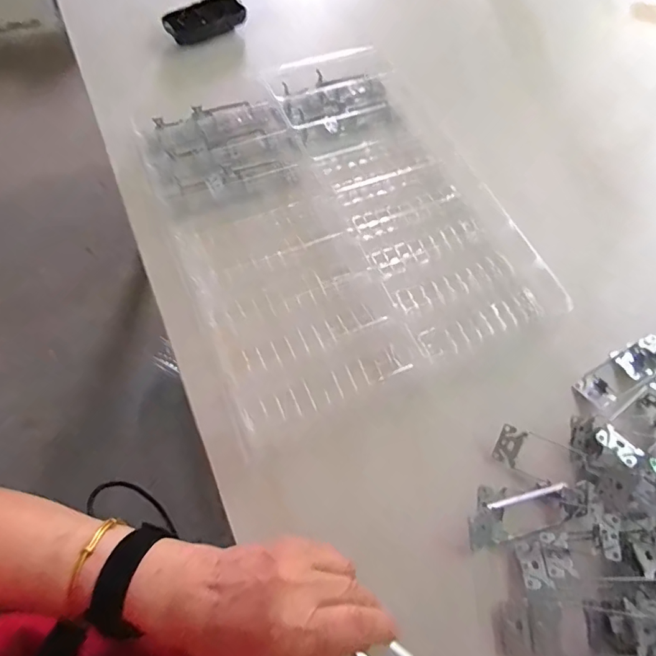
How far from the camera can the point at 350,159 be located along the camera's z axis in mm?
526

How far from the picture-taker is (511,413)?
0.41 m

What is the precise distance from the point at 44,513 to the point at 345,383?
25.2cm

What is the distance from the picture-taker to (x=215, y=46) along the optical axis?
62.9 cm

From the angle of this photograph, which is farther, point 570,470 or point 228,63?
point 228,63

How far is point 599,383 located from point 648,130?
0.49m

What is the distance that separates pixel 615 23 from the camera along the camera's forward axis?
71.5 centimetres

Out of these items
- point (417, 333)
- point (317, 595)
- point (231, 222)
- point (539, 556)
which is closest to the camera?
point (317, 595)

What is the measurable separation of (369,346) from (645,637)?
29.2cm

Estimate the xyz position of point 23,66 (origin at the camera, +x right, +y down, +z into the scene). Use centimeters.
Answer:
(-109.7, -94.0, 164.5)

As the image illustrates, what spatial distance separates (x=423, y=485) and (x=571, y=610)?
134mm

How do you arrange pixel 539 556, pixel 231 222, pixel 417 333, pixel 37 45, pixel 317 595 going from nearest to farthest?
pixel 317 595
pixel 539 556
pixel 417 333
pixel 231 222
pixel 37 45

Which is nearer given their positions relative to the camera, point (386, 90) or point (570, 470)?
point (570, 470)

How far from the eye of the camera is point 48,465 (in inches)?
42.41

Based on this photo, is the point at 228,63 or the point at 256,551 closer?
the point at 256,551

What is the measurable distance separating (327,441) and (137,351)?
0.98 metres

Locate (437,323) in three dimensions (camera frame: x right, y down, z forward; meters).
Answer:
(0.109, -0.004, 0.451)

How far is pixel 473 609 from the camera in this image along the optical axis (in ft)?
1.15

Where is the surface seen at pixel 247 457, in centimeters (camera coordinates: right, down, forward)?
(-7.1, 11.4, 40.1)

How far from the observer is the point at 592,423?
0.40 meters

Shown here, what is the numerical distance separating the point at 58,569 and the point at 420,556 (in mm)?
267

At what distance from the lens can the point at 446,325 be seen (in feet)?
1.48

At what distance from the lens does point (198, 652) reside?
286 mm
